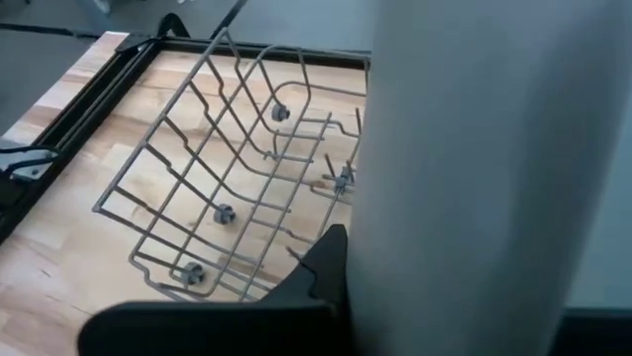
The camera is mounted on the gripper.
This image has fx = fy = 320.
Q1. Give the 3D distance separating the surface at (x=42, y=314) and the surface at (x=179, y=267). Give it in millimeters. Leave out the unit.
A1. 174

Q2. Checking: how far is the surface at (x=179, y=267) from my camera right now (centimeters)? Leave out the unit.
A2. 39.3

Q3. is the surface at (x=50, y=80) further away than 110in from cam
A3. no

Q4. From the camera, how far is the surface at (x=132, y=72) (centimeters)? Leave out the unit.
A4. 59.6

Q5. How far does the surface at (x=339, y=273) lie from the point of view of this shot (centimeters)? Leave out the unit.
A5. 6.9

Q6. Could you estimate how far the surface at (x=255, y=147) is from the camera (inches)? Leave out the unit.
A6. 18.2

